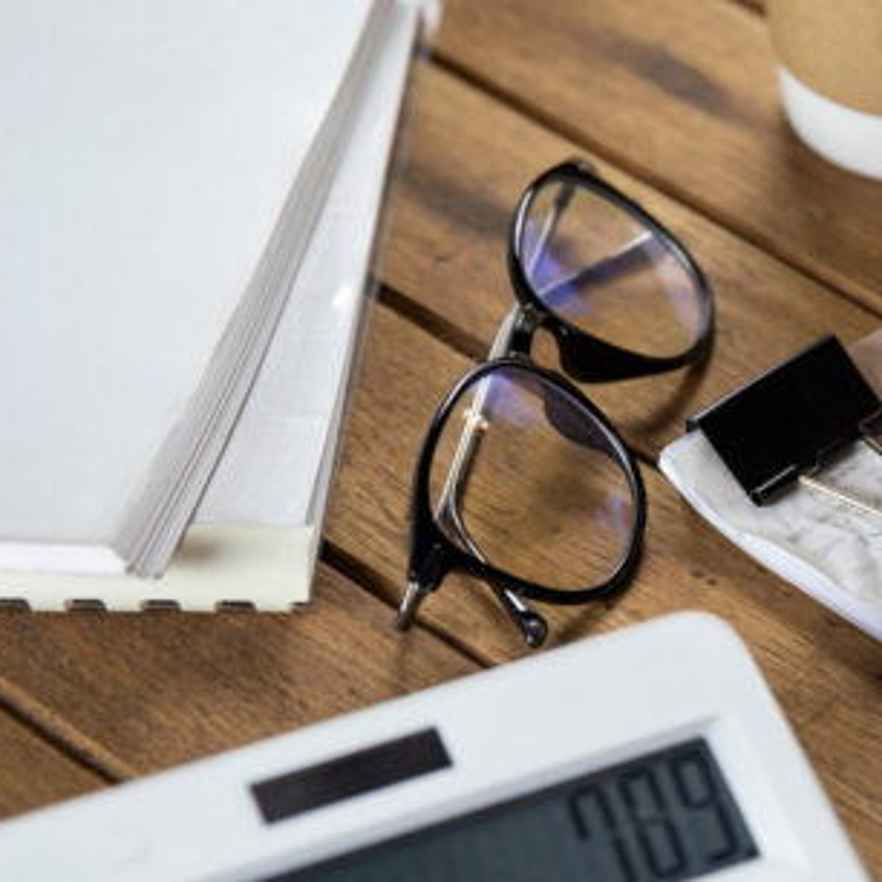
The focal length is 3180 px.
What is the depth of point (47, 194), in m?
0.640
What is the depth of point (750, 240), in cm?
65.9
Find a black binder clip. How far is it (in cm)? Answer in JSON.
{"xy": [817, 436], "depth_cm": 61.0}
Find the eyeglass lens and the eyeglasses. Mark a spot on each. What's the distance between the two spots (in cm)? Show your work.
Eyeglass lens: at (531, 482), depth ≈ 61.6 cm
Eyeglasses: at (537, 410), depth ≈ 61.7 cm
Gap across the image ≈ 1.4 cm
Depth gap = 61.7 − 61.6 = 0.1 cm
Straight-line distance = √(gap across the image² + depth gap²) = √(1.4² + 0.1²) = 1.4 cm
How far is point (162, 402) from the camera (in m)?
0.605
